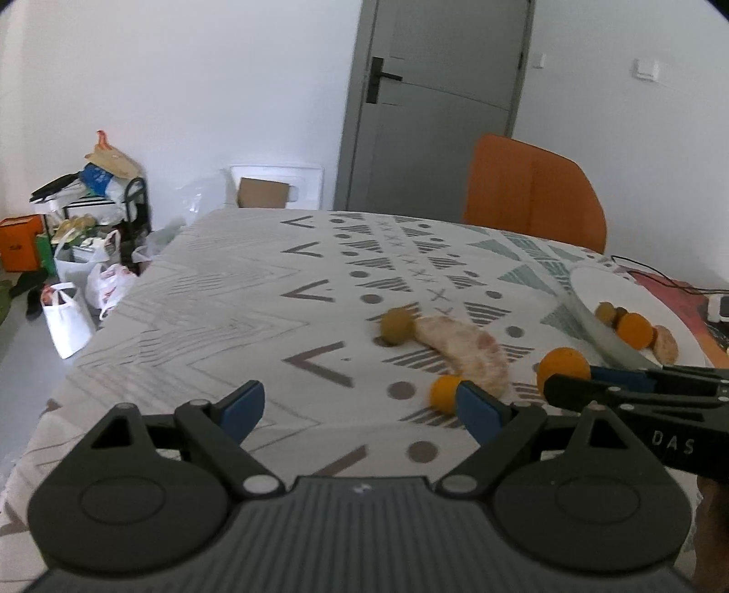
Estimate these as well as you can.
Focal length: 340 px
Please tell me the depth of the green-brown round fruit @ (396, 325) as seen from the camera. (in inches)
Its depth is about 9.6 inches.

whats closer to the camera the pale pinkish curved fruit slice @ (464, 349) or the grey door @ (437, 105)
The pale pinkish curved fruit slice is closer to the camera.

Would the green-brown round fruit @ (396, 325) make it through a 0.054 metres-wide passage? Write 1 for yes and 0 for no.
1

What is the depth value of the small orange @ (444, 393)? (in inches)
About 7.8 inches.

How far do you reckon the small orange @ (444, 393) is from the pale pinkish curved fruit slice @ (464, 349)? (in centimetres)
Roughly 5.1 centimetres.

